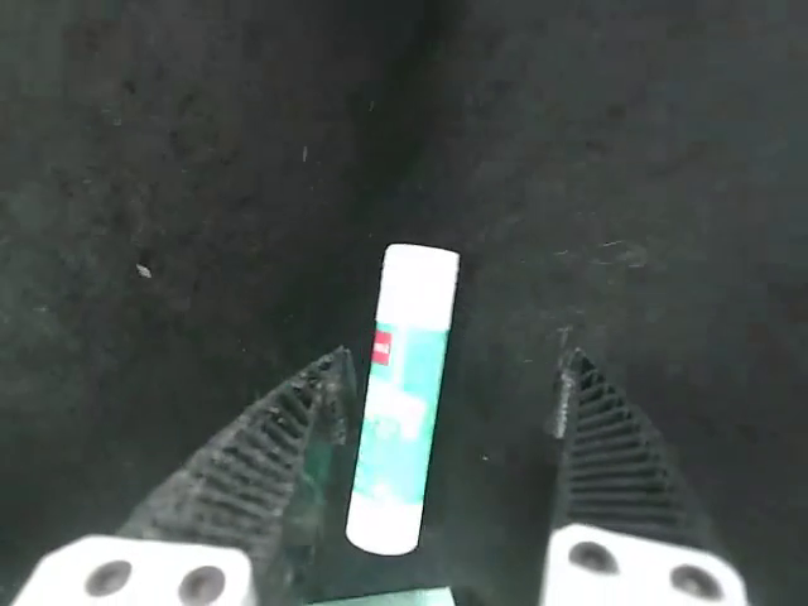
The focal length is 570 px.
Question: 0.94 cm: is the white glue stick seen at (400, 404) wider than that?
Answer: yes

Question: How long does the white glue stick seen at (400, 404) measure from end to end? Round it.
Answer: 8 cm

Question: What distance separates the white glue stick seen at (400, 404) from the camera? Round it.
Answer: 16 cm

